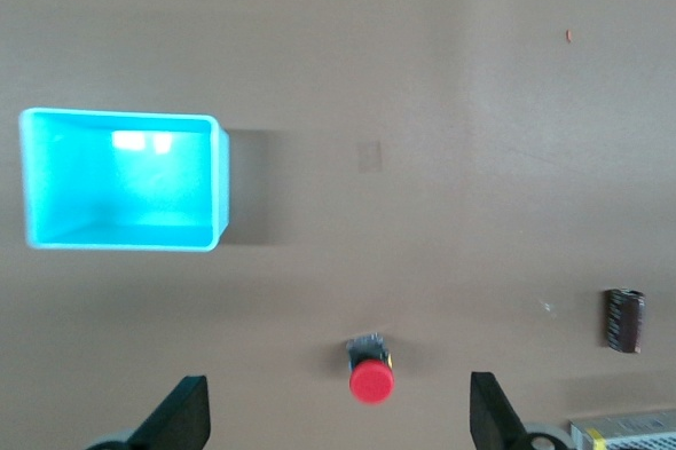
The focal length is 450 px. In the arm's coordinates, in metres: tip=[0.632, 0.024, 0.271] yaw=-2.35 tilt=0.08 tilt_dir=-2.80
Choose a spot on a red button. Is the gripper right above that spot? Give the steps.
Red button: at (372, 378)
Spot straight below the gripper: (338, 245)
Error right in the picture ≈ 0.027 m
Error up in the picture ≈ -0.103 m
Picture right, in the arm's axes = (cos(yaw), sin(yaw)) = (cos(-2.35), sin(-2.35)) = (-0.703, -0.711)
Picture up, in the arm's axes = (-sin(yaw), cos(yaw)) = (0.711, -0.703)
Move = error right × picture right + error up × picture up = 0.027 × (-0.703, -0.711) + (-0.103) × (0.711, -0.703) = (-0.092, 0.053) m
Target = tip + move = (0.632, 0.024) + (-0.092, 0.053) = (0.540, 0.077) m
Distance to move = √((-0.092)² + 0.053²) = 0.106 m
Lined up (within 0.02 m)? 0.106 ≥ 0.02, so no
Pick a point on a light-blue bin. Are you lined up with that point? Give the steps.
Light-blue bin: at (116, 180)
Spot straight below the gripper: (338, 245)
Error right in the picture ≈ -0.207 m
Error up in the picture ≈ 0.068 m
Picture right, in the arm's axes = (cos(yaw), sin(yaw)) = (cos(-2.35), sin(-2.35)) = (-0.703, -0.711)
Picture up, in the arm's axes = (-sin(yaw), cos(yaw)) = (0.711, -0.703)
Move = error right × picture right + error up × picture up = -0.207 × (-0.703, -0.711) + 0.068 × (0.711, -0.703) = (0.194, 0.099) m
Target = tip + move = (0.632, 0.024) + (0.194, 0.099) = (0.826, 0.123) m
Distance to move = √(0.194² + 0.099²) = 0.218 m
Lined up (within 0.02 m)? 0.218 ≥ 0.02, so no
